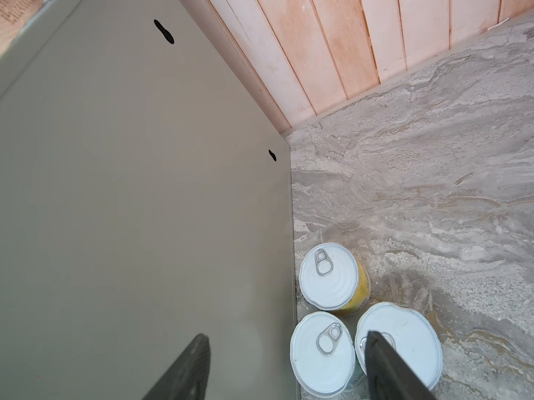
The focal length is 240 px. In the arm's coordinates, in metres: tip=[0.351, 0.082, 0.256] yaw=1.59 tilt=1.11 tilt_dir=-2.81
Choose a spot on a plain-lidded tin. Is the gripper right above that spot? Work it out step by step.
Plain-lidded tin: at (328, 372)
Going straight down, the gripper lands at: (395, 359)
Offset right in the picture: about -0.057 m
Offset up in the picture: about -0.010 m
Picture right, in the arm's axes = (cos(yaw), sin(yaw)) = (cos(1.59), sin(1.59)) = (-0.019, 1.000)
Picture up, in the arm's axes = (-sin(yaw), cos(yaw)) = (-1.000, -0.019)
Move = offset right * picture right + offset up * picture up = -0.057 * (-0.019, 1.000) + (-0.010) * (-1.000, -0.019) = (0.011, -0.057) m
Target = tip + move = (0.351, 0.082) + (0.011, -0.057) = (0.362, 0.025) m
Distance to move = sqrt(0.011^2 + (-0.057)^2) = 0.058 m
Lined up (within 0.02 m)? 0.058 >= 0.02, so no
